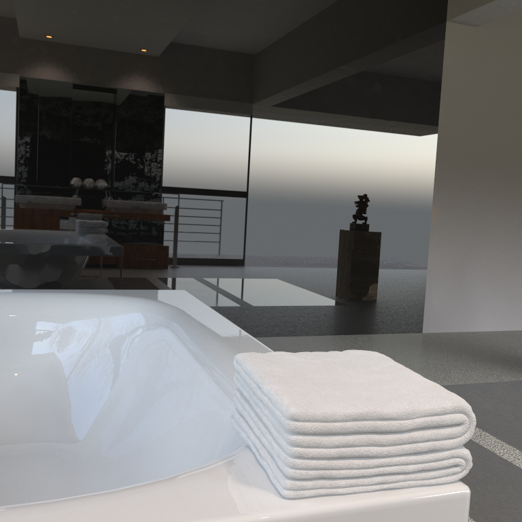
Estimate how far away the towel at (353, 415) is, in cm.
100.7
